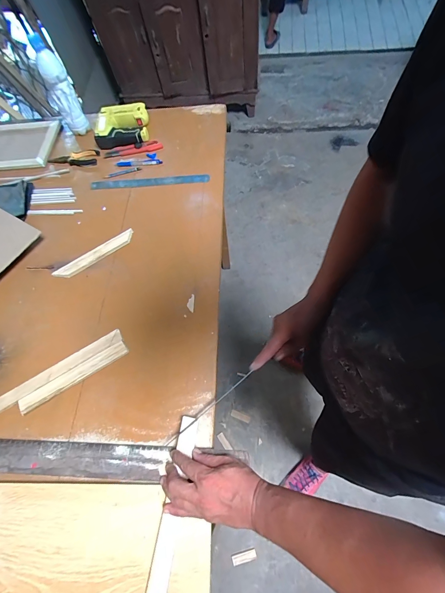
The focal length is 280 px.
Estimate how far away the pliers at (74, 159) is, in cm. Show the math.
Opposite edges: (49, 160), (99, 156)
Actual size parallel to the image plane ≈ 14.8 cm
Size in pixels = √((99 − 49)² + (160 − 156)²) = 50 px
Distance = focal length × actual size ÷ size in pixels = 280 × 14.8 ÷ 50 = 82.9 cm
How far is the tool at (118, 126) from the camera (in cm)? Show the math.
Opposite edges: (95, 124), (148, 124)
Actual size parallel to the image plane ≈ 15.8 cm
Size in pixels = 148 − 95 = 53 px
Distance = focal length × actual size ÷ size in pixels = 280 × 15.8 ÷ 53 = 83.5 cm
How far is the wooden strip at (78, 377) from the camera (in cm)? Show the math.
Opposite edges: (19, 409), (126, 346)
Actual size parallel to the image plane ≈ 23.5 cm
Size in pixels = √((126 − 19)² + (409 − 346)²) = 124 px
Distance = focal length × actual size ÷ size in pixels = 280 × 23.5 ÷ 124 = 53.1 cm
